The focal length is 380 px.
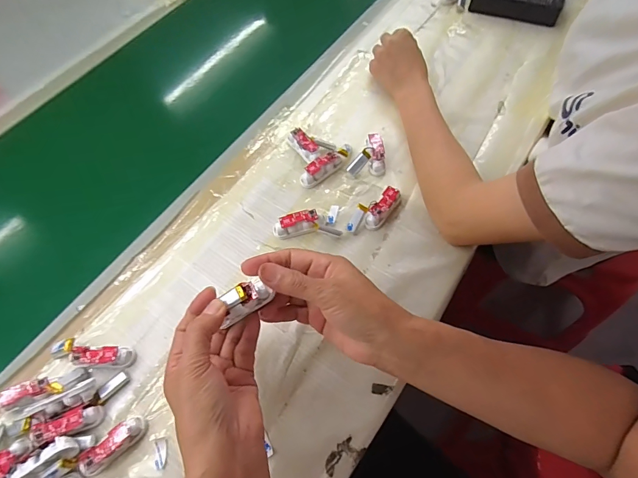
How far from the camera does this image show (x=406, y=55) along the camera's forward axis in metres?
0.520

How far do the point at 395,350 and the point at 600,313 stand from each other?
0.768m

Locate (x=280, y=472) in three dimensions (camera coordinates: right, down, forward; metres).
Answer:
(-0.034, 0.208, 0.322)

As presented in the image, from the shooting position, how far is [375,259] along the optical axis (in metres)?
0.428

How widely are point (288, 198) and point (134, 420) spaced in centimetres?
29.2

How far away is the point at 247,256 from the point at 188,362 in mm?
186

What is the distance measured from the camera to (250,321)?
319 mm

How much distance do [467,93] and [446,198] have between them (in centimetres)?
23.4

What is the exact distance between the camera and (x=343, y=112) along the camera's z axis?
0.548m

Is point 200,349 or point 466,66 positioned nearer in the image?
point 200,349

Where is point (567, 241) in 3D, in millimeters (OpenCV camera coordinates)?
(208, 3, 316)

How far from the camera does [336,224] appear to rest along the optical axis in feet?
1.486

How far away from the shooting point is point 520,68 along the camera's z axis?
1.904 feet

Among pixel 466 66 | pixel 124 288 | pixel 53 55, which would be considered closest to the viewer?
pixel 124 288

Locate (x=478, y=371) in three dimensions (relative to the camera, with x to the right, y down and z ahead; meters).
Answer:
(0.126, 0.106, 0.292)

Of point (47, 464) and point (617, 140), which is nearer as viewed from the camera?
point (617, 140)

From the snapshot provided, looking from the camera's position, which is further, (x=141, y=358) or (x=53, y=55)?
(x=53, y=55)

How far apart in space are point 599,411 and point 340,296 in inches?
8.47

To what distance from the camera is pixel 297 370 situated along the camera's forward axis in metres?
0.369

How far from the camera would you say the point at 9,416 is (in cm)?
34.9

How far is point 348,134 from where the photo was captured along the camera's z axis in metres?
0.527

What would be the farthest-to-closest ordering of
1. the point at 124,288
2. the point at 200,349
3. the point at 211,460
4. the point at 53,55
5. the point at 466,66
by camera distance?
the point at 53,55
the point at 466,66
the point at 124,288
the point at 200,349
the point at 211,460

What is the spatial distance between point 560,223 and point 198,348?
305mm
